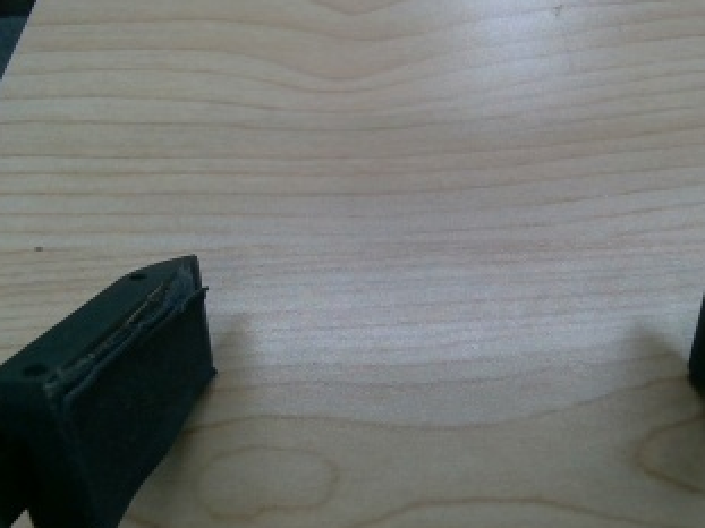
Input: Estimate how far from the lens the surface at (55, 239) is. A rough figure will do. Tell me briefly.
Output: 16 centimetres, roughly.
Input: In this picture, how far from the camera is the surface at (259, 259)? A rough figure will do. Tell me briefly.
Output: Close to 15 centimetres.
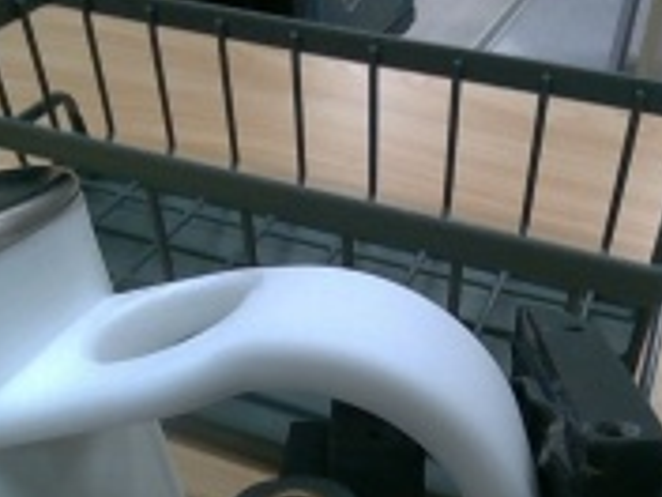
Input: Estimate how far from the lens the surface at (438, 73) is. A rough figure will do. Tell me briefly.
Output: 26 centimetres, roughly.
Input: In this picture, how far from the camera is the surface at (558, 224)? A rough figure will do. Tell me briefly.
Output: Close to 35 centimetres.
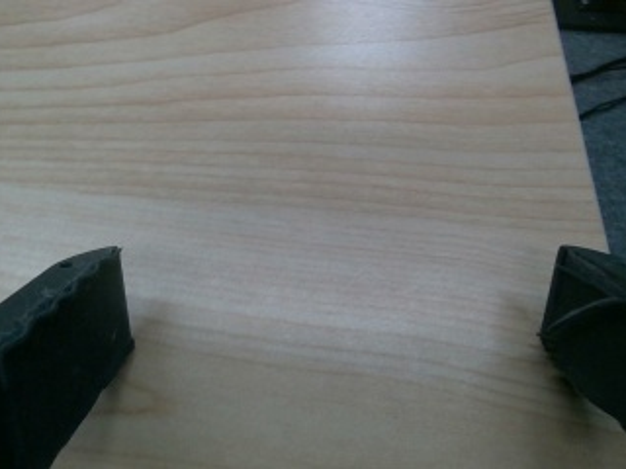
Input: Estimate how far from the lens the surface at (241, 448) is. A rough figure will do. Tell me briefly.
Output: 9 centimetres, roughly.
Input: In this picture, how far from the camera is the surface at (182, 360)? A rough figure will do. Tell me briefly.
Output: Close to 9 centimetres.
